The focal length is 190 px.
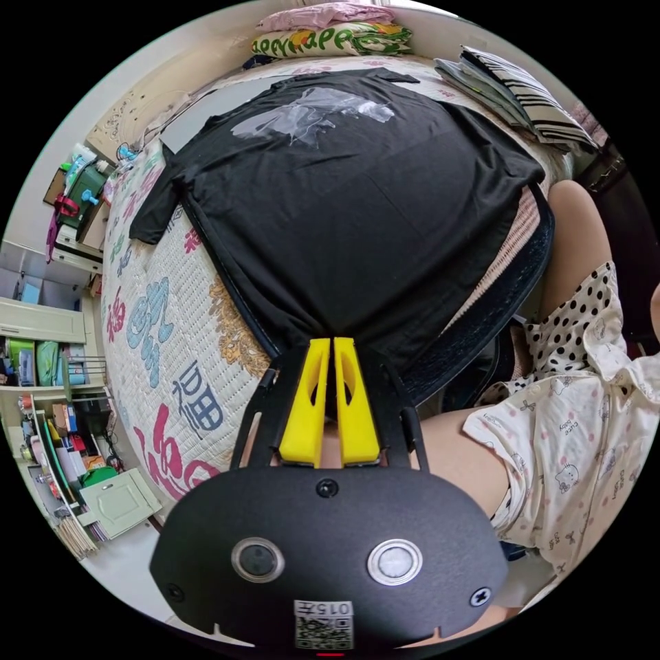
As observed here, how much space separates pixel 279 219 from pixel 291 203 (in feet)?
0.126

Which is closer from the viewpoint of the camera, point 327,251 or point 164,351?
point 327,251

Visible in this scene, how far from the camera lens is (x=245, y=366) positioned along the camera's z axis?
0.295 m

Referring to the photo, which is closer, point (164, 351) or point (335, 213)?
point (335, 213)

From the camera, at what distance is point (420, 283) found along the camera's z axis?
0.257m

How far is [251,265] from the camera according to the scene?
29.6cm

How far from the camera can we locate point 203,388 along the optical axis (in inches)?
12.18

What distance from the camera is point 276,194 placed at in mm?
293

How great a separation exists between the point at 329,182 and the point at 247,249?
0.187 m

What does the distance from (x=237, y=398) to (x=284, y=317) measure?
6.27 inches

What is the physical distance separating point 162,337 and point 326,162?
0.517 m

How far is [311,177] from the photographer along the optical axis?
0.282 metres

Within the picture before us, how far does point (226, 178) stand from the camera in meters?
0.316

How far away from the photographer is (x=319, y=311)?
279 millimetres

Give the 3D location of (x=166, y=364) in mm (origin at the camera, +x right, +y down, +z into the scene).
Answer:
(-383, 62, 341)

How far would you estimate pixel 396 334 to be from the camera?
27.1 centimetres

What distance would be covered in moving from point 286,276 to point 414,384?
0.263 meters

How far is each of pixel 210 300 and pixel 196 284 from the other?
69 millimetres

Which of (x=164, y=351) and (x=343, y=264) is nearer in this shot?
(x=343, y=264)

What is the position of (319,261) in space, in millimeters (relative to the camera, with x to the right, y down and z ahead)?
(-21, -112, 273)

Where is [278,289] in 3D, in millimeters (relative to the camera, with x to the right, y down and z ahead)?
(-85, -73, 285)
